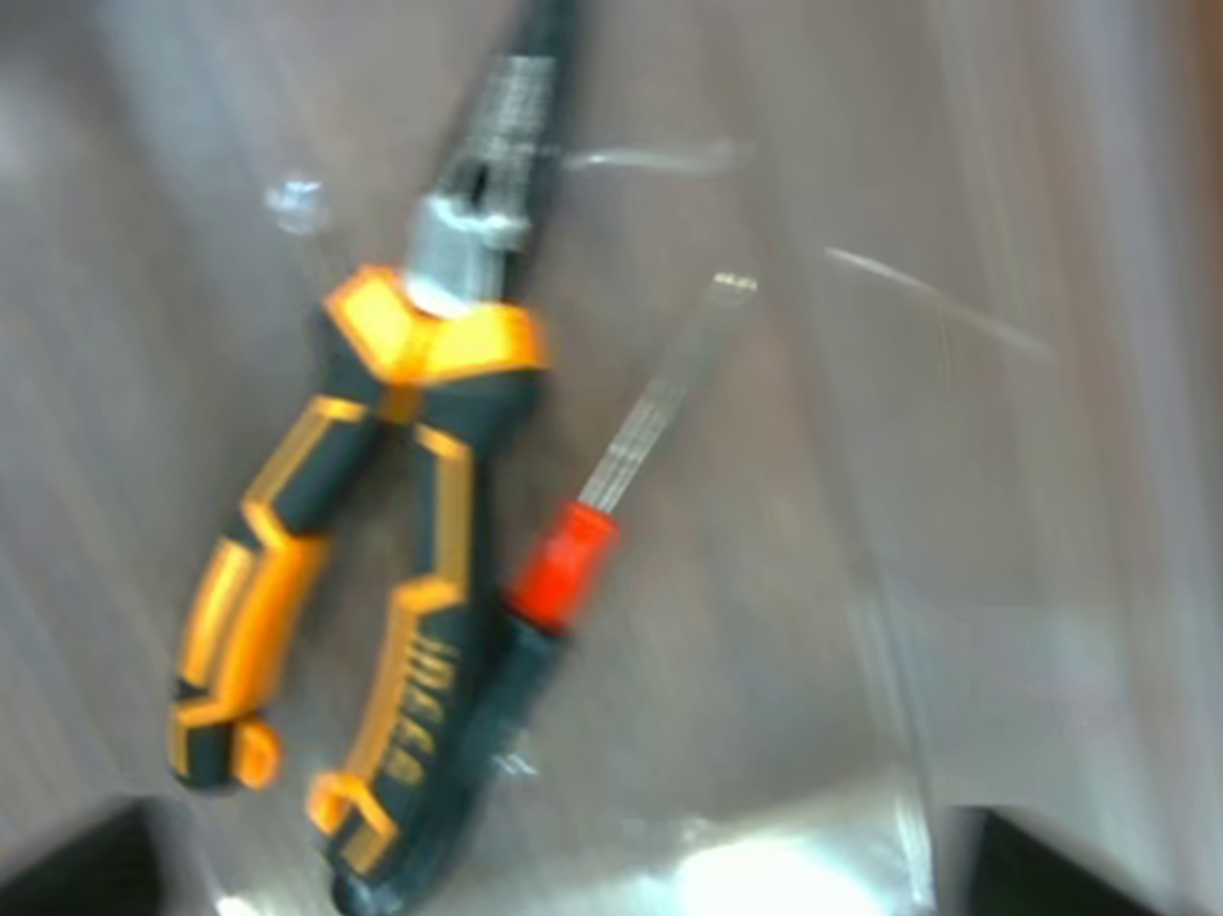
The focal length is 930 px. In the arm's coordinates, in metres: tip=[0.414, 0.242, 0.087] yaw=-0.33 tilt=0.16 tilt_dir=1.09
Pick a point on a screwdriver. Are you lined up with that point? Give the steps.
Screwdriver: at (558, 578)
Going straight down, the gripper lands at: (557, 561)
Error right in the image ≈ 0.000 m
Error up in the image ≈ -0.003 m
Image right, in the arm's axes = (cos(yaw), sin(yaw)) = (cos(-0.33), sin(-0.33)) = (0.946, -0.324)
Image up, in the arm's axes = (-sin(yaw), cos(yaw)) = (0.324, 0.946)
Move = error right · image right + error up · image up = 0.000 · (0.946, -0.324) + (-0.003) · (0.324, 0.946) = (-0.001, -0.003) m
Target = tip + move = (0.414, 0.242) + (-0.001, -0.003) = (0.413, 0.239) m
Distance to move = √((-0.001)² + (-0.003)²) = 0.003 m
Lined up (within 0.02 m)? 0.003 < 0.02, so yes
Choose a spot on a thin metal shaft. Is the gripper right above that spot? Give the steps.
Thin metal shaft: at (684, 368)
Going straight down, the gripper lands at: (557, 561)
Error right in the image ≈ 0.024 m
Error up in the image ≈ 0.039 m
Image right, in the arm's axes = (cos(yaw), sin(yaw)) = (cos(-0.33), sin(-0.33)) = (0.946, -0.324)
Image up, in the arm's axes = (-sin(yaw), cos(yaw)) = (0.324, 0.946)
Move = error right · image right + error up · image up = 0.024 · (0.946, -0.324) + 0.039 · (0.324, 0.946) = (0.035, 0.029) m
Target = tip + move = (0.414, 0.242) + (0.035, 0.029) = (0.449, 0.271) m
Distance to move = √(0.035² + 0.029²) = 0.045 m
Lined up (within 0.02 m)? 0.045 ≥ 0.02, so no
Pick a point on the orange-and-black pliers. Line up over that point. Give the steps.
Orange-and-black pliers: at (433, 345)
Going straight down, the gripper lands at: (557, 561)
Error right in the image ≈ -0.022 m
Error up in the image ≈ 0.044 m
Image right, in the arm's axes = (cos(yaw), sin(yaw)) = (cos(-0.33), sin(-0.33)) = (0.946, -0.324)
Image up, in the arm's axes = (-sin(yaw), cos(yaw)) = (0.324, 0.946)
Move = error right · image right + error up · image up = -0.022 · (0.946, -0.324) + 0.044 · (0.324, 0.946) = (-0.007, 0.049) m
Target = tip + move = (0.414, 0.242) + (-0.007, 0.049) = (0.407, 0.291) m
Distance to move = √((-0.007)² + 0.049²) = 0.049 m
Lined up before moving (within 0.02 m)? 0.049 ≥ 0.02, so no
